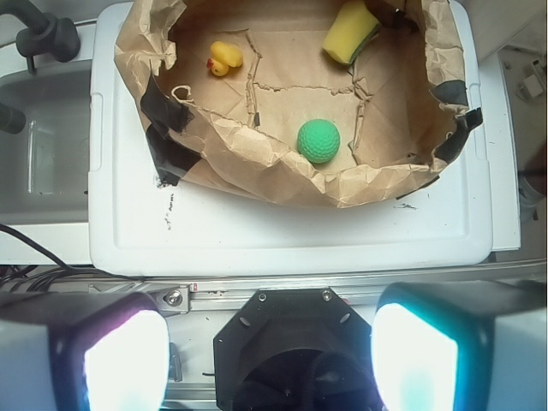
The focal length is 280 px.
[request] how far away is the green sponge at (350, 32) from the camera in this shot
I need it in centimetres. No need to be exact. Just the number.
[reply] 27
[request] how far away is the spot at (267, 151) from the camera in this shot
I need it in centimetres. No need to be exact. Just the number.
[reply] 18
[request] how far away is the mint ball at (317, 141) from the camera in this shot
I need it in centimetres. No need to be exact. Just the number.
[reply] 26
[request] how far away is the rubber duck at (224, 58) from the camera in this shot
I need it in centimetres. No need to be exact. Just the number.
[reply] 27
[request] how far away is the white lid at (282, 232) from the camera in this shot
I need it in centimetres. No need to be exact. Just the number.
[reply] 28
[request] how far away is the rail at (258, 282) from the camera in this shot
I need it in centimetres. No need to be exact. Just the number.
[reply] 29
